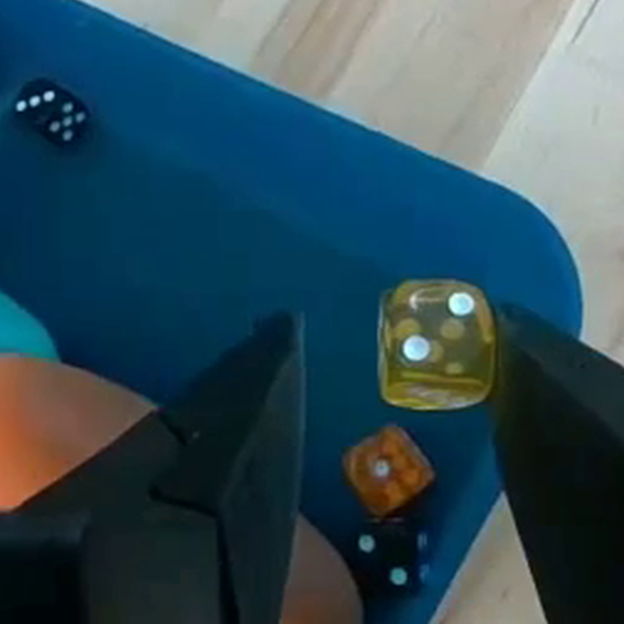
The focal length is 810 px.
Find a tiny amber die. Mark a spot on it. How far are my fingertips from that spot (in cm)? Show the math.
Where the fingertips would meet: at (411, 352), depth ≈ 10.9 cm
Tiny amber die: at (440, 329), depth ≈ 9.9 cm
Ahead = object depth - fingertip depth = 9.9 - 10.9 = -1.0 cm
Right of the fingertips ≈ 0.3 cm
Down from the fingertips ≈ -0.5 cm
Distance = sqrt(ahead^2 + right^2 + down^2) = sqrt((-1.0)^2 + 0.3^2 + (-0.5)^2) = 1.2 cm
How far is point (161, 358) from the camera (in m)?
0.197
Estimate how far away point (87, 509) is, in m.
0.057
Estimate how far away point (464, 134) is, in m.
0.192
